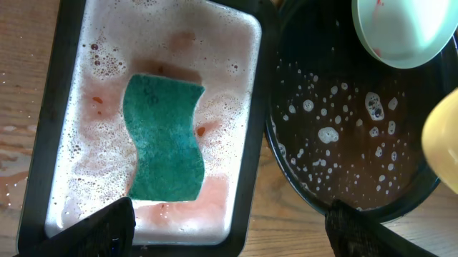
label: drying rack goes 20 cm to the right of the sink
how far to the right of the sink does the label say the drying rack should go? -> 20 cm
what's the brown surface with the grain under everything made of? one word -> wood
What's the sideways correction so the jaws line up with the wavy teal sponge at [164, 139]? Round it. -> 6 cm left
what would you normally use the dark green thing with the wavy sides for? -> scrubbing or washing dishes
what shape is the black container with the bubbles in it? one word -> round
